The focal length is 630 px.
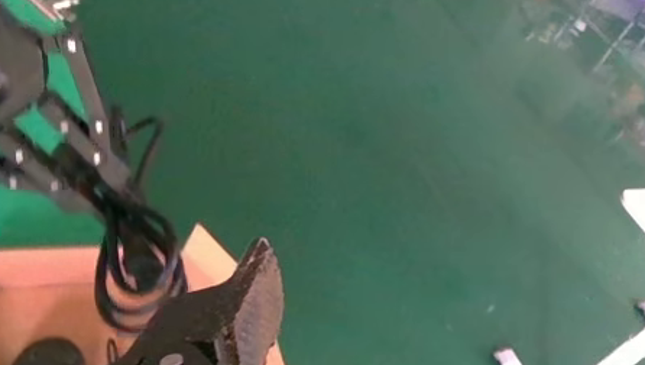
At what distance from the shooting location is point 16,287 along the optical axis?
2.048ft

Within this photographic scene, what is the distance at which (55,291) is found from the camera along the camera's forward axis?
0.635 metres

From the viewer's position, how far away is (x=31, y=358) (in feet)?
1.884

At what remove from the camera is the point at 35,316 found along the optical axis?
61.3 cm

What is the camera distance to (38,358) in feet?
1.889
